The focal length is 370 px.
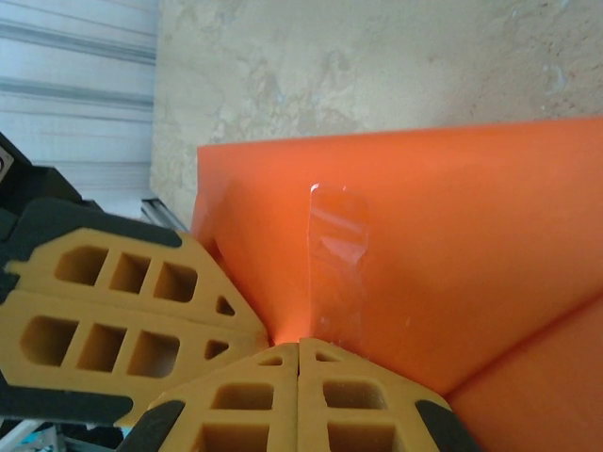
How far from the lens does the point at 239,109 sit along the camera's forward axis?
39.5 centimetres

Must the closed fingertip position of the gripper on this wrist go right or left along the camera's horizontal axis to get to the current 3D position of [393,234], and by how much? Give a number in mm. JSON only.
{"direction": "right", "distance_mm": 18}

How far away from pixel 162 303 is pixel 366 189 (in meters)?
0.06

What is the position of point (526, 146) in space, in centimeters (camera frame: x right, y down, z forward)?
(3.4, -1.2, 5.5)

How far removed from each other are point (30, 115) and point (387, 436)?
653mm

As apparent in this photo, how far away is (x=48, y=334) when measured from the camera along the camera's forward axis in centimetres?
8.7

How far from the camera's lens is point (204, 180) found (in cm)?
13.6

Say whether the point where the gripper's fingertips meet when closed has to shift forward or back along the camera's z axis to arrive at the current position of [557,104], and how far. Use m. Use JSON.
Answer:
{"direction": "forward", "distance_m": 0.081}

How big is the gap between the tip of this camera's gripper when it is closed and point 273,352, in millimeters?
13

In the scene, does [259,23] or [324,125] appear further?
[259,23]

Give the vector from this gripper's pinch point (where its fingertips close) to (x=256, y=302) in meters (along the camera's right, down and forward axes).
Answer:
(-0.013, -0.011, 0.016)

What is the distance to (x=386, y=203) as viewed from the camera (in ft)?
0.24

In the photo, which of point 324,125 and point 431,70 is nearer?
point 431,70

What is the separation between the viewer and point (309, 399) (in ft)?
0.21

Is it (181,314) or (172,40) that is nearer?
(181,314)

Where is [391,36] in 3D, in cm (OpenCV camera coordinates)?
(6.1, -12.3, 24.2)

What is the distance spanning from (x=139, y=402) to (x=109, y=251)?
3.9 cm

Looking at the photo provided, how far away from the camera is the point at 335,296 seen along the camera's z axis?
3.37 inches

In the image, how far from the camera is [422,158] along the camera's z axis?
0.222 feet

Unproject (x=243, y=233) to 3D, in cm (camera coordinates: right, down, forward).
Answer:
(-1.7, 0.3, 11.3)

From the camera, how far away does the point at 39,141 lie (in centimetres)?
55.5

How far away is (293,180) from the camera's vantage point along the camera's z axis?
93 mm

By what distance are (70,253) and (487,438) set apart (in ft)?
0.33

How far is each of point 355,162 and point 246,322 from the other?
54 mm

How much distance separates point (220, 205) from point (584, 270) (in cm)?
9.9

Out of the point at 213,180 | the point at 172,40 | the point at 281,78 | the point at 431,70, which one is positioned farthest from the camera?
the point at 172,40

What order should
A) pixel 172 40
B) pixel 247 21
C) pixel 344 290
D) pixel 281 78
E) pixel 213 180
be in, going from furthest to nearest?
pixel 172 40, pixel 247 21, pixel 281 78, pixel 213 180, pixel 344 290
